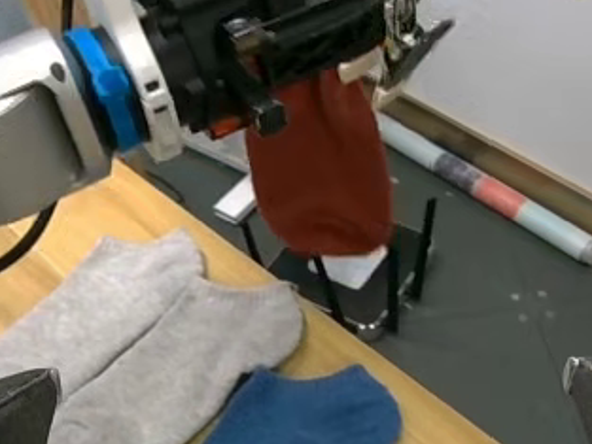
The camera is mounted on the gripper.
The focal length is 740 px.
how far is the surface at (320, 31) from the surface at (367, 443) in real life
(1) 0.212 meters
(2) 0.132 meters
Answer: (1) 0.212 meters
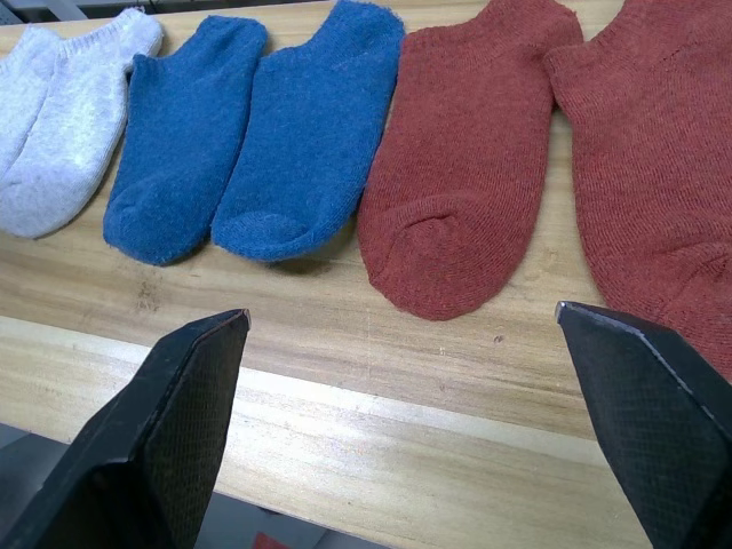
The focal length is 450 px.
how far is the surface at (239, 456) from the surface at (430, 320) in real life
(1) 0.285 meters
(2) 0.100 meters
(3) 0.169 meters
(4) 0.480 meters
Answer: (2) 0.100 meters
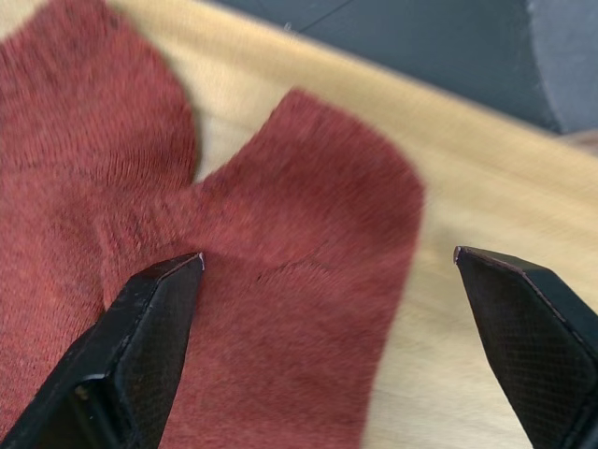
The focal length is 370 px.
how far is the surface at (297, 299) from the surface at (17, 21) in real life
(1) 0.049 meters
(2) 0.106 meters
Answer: (2) 0.106 meters
